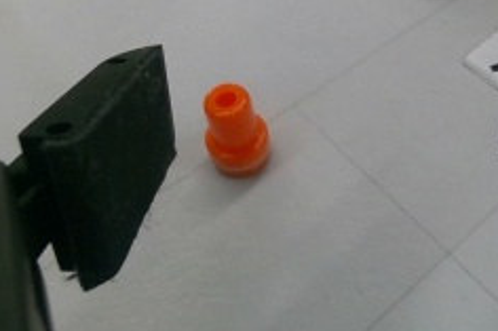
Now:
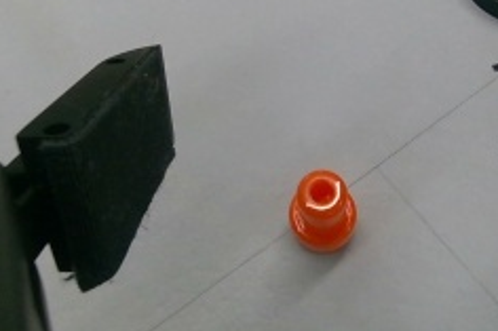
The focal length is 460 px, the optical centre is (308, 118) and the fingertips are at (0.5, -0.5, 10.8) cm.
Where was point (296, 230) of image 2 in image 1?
[211, 152]
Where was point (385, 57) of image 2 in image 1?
[307, 20]
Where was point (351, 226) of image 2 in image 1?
[263, 145]
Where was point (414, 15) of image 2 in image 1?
out of view
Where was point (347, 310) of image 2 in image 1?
[260, 224]
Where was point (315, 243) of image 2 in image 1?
[227, 161]
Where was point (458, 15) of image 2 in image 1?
out of view
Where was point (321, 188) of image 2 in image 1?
[226, 97]
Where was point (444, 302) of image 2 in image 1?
[353, 212]
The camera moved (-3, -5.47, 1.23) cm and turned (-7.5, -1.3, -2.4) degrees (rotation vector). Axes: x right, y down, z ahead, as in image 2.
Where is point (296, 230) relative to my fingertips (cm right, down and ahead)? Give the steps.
In image 1: (211, 152)
Lens distortion: small
With the camera's turn undone = (211, 152) rotated by (7.5, 1.3, 2.4) degrees = (222, 88)
Parallax in y = 88 − 230 = -142 px
Pixels from centre = 88 − 118 = -30 px
Depth = (focal length × move down − pixels from centre × move ahead) ÷ parallax = (460 × (-5.47) − (-30) × 1.23) ÷ (-142) = (-2516.2 − (-36.9)) ÷ (-142) = -2479.3 ÷ (-142) = 17.5 cm
Right of the camera = (x − centre x) × depth ÷ focal length = (296 − 308) × 17.5 ÷ 460 = -0.5 cm
Down from the camera = (y − centre y) × depth ÷ focal length = (230 − 118) × 17.5 ÷ 460 = 4.3 cm
Offset = (right, down, depth) − fingertips = (-0.5, 4.3, 17.5) − (0.5, -0.5, 10.8) = (-1.0, 4.8, 6.7) cm
Between the fingers? no
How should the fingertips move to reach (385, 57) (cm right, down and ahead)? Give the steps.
In image 1: (307, 20)
Lens distortion: small
With the camera's turn undone = (307, 20) rotated by (7.5, 1.3, 2.4) degrees = (323, -45)
Parallax in y = -45 − 57 = -102 px
Pixels from centre = -45 − 118 = -163 px
Depth = (focal length × move down − pixels from centre × move ahead) ÷ parallax = (460 × (-5.47) − (-163) × 1.23) ÷ (-102) = (-2516.2 − (-200.49)) ÷ (-102) = -2315.71 ÷ (-102) = 22.7 cm
Right of the camera = (x − centre x) × depth ÷ focal length = (385 − 308) × 22.7 ÷ 460 = 3.8 cm
Down from the camera = (y − centre y) × depth ÷ focal length = (57 − 118) × 22.7 ÷ 460 = -3.0 cm
Offset = (right, down, depth) − fingertips = (3.8, -3.0, 22.7) − (0.5, -0.5, 10.8) = (3.3, -2.5, 11.9) cm
Between the fingers? no
